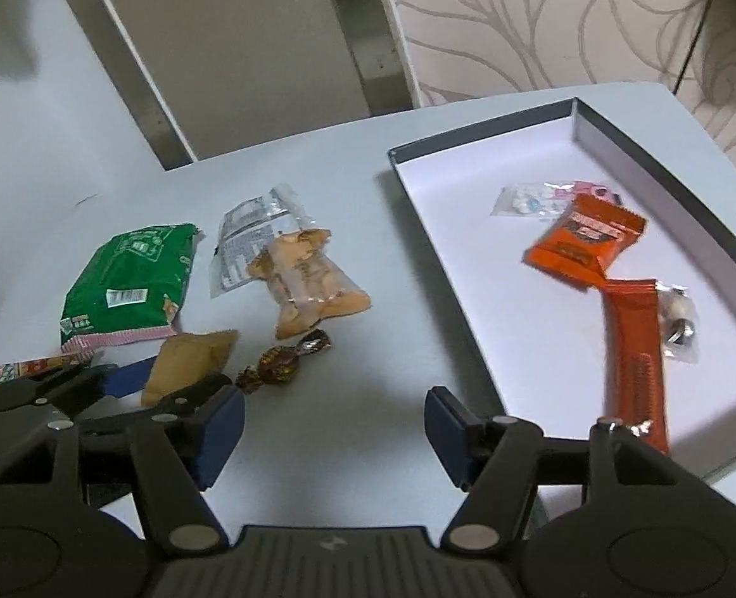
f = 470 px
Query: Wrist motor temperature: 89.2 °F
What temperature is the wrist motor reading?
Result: The wrist motor is reading 89.2 °F.
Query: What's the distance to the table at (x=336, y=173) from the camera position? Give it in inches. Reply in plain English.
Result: The camera is 17.0 inches from the table at (x=336, y=173).
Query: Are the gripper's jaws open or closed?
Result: Open.
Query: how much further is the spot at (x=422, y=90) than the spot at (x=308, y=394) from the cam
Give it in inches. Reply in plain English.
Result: That's about 12.0 inches.
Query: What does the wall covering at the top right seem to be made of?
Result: It looks like patterned wallpaper.
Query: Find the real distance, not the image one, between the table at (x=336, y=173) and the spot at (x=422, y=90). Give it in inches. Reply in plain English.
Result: About 9.5 inches.
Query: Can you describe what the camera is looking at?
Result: A pale tabletop holds a mix of small wrapped items and packets, with some lying loose on the left and others inside a shallow white tray with a dark rim on the right. Black gripper parts fill the bottom of the view. Behind the table there is a grey-brown panel and a wall covering with a swirling branch pattern.
